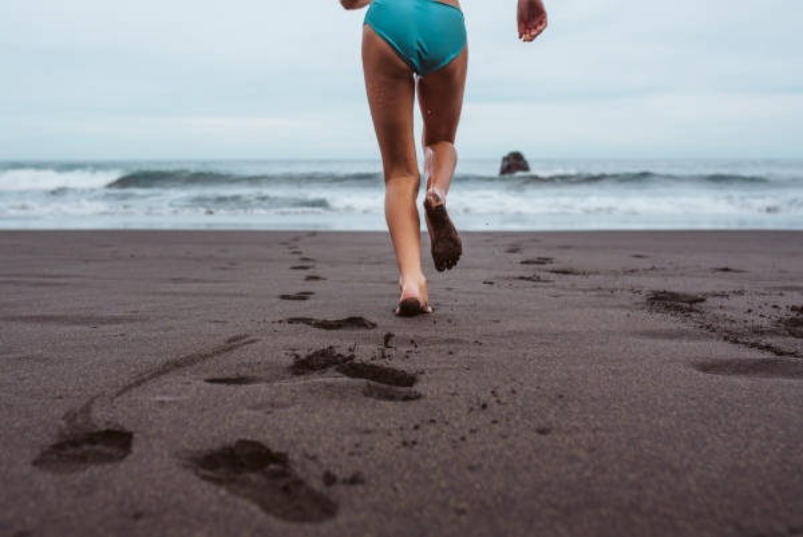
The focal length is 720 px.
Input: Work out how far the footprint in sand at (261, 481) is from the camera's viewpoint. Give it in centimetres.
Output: around 88.1 cm
